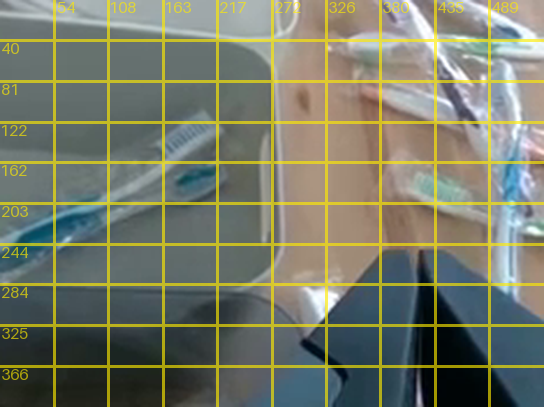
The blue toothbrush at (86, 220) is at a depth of 352 mm.
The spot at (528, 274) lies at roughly 389 mm from the camera.
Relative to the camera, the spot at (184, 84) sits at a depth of 364 mm.
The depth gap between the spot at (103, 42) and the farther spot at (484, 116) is 95 mm.
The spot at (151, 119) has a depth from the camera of 378 mm.
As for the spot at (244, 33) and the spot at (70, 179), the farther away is the spot at (244, 33).
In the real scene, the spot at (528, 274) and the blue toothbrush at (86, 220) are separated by 223 mm, point to point.
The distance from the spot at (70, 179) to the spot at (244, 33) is 154 mm.
